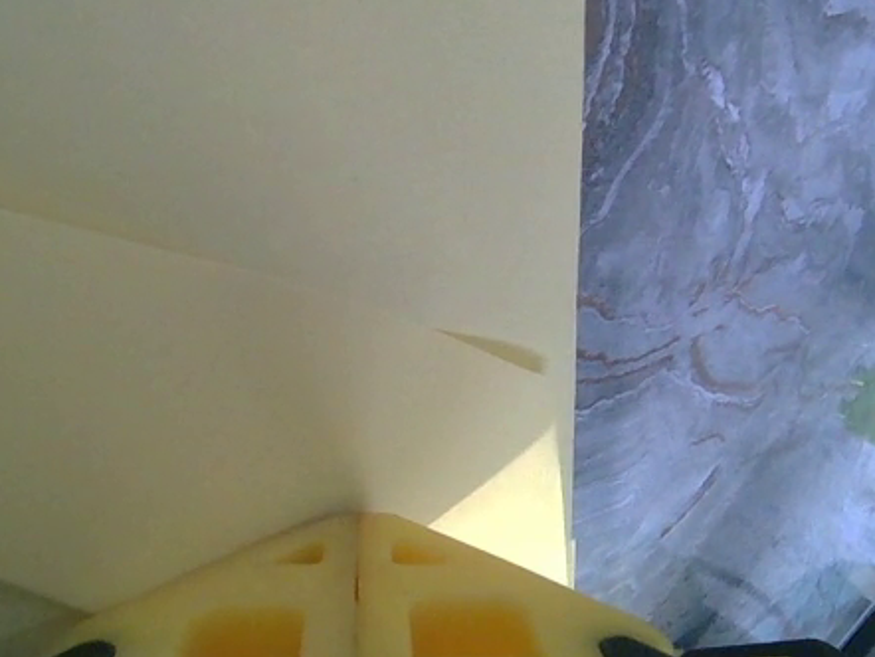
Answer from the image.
<question>How far must the end effector travel sideways and vertically to aim directly at the yellow paper seen at (191, 187) (cm)? Answer in a sentence.</question>
<answer>To center the yellow paper seen at (191, 187) on the tool axis, the gripper moves 1.3 cm left and 5.0 cm up.</answer>
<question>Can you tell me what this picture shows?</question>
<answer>A close-up of a yellow gripper over a large pale, creased sheet, with a bluish-grey marbled surface beside it.</answer>
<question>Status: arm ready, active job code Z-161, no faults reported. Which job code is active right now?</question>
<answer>Z-161</answer>
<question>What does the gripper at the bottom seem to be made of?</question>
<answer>Yellow plastic</answer>
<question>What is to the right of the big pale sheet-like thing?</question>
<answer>A bluish-grey marbled surface</answer>
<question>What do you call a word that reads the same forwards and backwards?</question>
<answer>A palindrome</answer>
